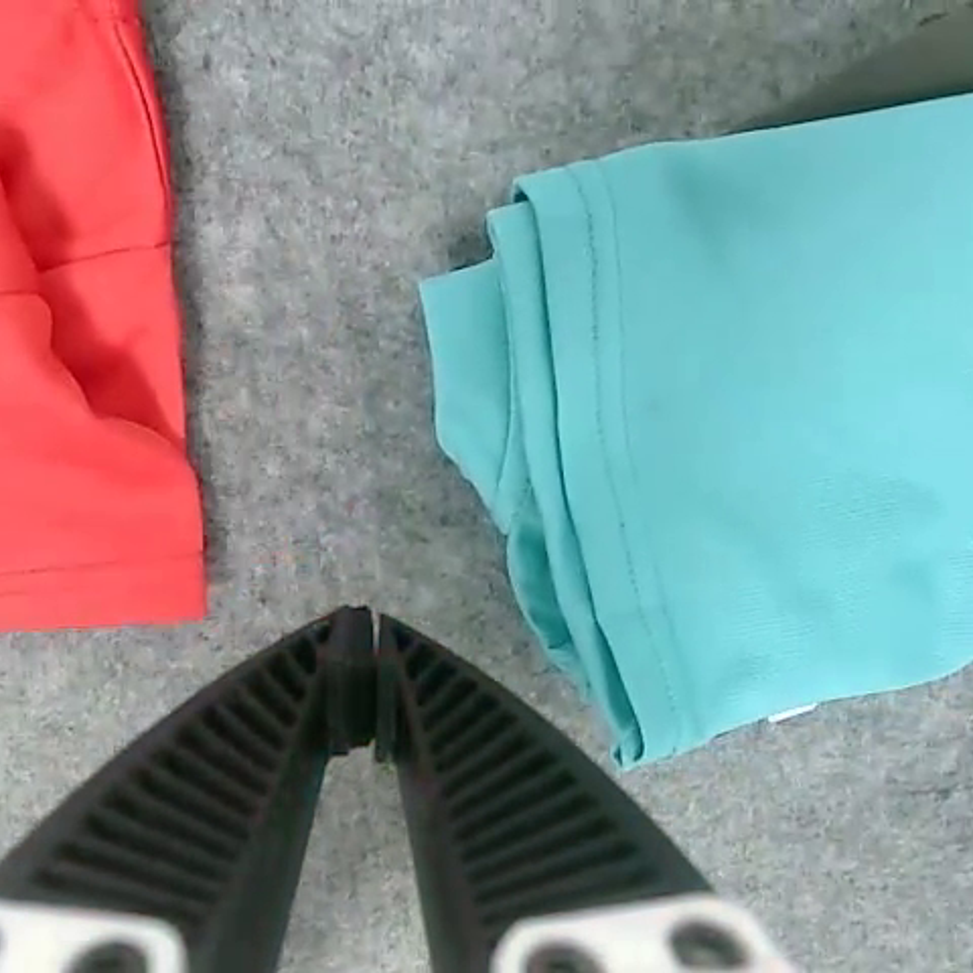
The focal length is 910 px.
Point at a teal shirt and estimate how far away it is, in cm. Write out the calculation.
Location: (749, 369)
Endpoints: (729, 136), (820, 700)
Size in the image = √((820 − 729)² + (700 − 136)²) = 571 px
Real size ≈ 14.1 cm
Distance from the camera = focal length × real size ÷ size in the image = 910 × 14.1 ÷ 571 = 22.5 cm
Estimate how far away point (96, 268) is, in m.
0.24
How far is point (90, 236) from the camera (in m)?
0.24
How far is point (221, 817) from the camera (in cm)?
9.0
